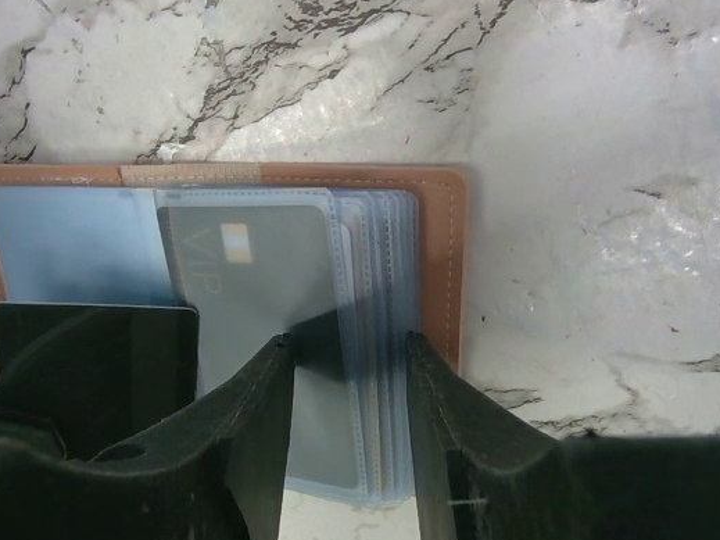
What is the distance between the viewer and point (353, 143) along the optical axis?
14.7 centimetres

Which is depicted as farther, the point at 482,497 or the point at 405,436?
the point at 405,436

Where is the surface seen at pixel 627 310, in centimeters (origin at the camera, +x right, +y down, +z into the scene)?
(7.1, 1.1, 14.2)

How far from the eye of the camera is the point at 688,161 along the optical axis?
0.416ft

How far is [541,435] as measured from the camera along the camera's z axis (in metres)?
0.080

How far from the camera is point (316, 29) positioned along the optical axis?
140 mm

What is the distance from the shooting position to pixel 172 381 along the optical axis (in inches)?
6.46

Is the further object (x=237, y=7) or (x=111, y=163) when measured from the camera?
(x=111, y=163)

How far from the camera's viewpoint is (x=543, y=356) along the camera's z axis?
153 millimetres

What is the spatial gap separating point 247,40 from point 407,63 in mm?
44

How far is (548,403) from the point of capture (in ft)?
0.517

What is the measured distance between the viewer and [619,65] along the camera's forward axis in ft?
0.407

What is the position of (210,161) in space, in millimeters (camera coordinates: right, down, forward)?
(-44, -32, 160)

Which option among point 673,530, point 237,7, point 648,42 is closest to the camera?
point 673,530

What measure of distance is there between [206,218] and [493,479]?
12.2cm

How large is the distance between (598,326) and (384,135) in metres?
0.078

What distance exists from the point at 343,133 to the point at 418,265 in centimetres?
4.1

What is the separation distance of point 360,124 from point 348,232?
3.2cm

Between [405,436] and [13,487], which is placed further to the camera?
[405,436]

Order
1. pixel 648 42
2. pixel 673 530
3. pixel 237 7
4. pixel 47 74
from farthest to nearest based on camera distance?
pixel 47 74, pixel 237 7, pixel 648 42, pixel 673 530

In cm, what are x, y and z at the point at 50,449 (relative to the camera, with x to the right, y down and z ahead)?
(-9.1, 5.3, 16.1)

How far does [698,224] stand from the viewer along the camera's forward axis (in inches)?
5.15

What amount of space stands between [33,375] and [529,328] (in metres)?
0.146
